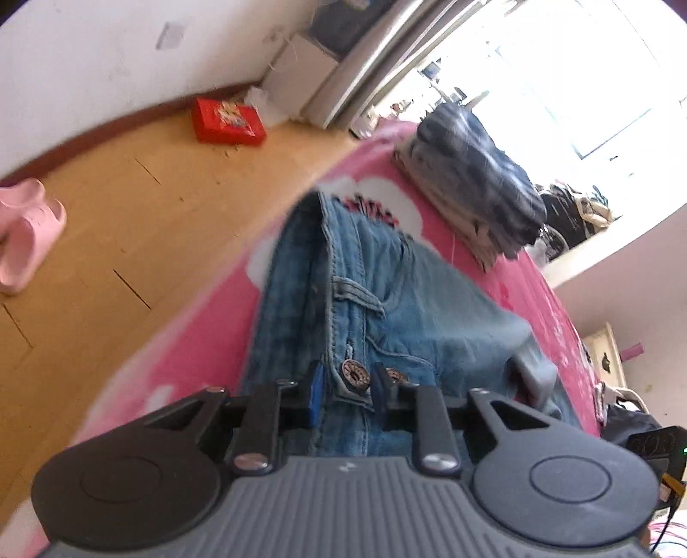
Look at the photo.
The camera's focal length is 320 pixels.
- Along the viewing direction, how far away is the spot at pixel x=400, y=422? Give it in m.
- 0.1 metres
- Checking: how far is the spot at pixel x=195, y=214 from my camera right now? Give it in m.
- 0.7 metres
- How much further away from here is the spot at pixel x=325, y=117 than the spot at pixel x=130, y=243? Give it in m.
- 0.6 metres
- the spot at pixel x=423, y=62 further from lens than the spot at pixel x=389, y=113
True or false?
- False
